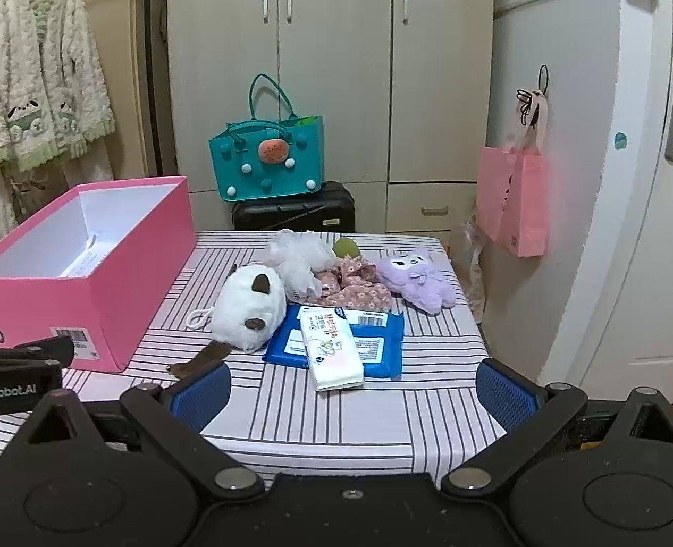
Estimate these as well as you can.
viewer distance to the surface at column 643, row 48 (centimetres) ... 46.4
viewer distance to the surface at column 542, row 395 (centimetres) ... 9.3
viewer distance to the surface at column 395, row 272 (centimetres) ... 43.0
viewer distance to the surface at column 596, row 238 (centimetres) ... 66.4
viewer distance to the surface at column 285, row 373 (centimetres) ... 33.9
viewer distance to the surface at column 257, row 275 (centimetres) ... 37.5
